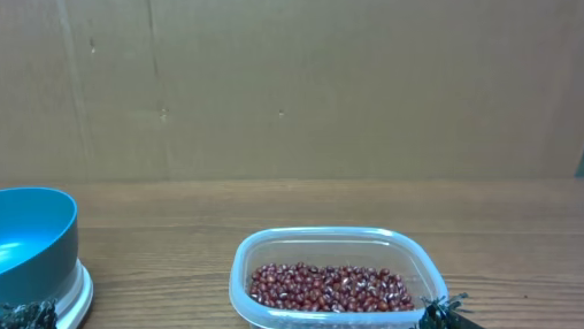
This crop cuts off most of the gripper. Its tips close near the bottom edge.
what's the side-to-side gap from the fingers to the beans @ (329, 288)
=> About 7.4 centimeters to the right.
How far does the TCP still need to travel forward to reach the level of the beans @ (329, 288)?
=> That'd be 17.5 centimeters.
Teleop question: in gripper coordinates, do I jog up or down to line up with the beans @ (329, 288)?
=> Go down.
